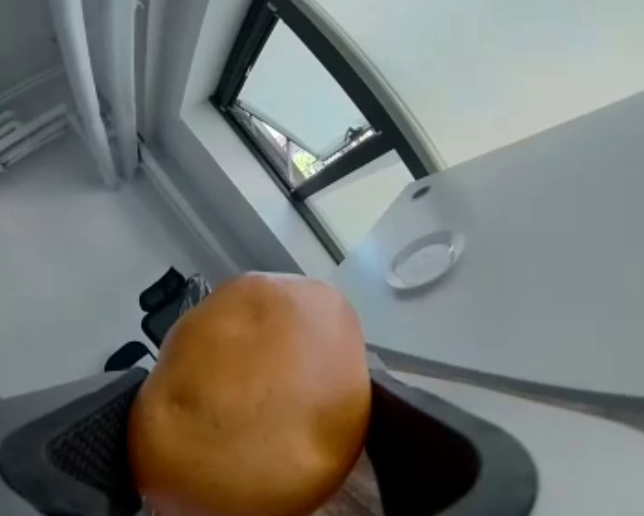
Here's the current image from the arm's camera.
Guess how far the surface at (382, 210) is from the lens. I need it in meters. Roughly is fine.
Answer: ~1.54 m.
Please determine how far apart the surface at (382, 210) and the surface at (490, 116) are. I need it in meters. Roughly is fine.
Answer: ~0.73 m.
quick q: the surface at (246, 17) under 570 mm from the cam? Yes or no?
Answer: No.
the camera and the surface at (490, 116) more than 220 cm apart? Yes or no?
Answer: No.
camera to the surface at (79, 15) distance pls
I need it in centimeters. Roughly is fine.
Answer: ~52 cm.
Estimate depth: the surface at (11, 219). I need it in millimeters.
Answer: ~1447 mm.
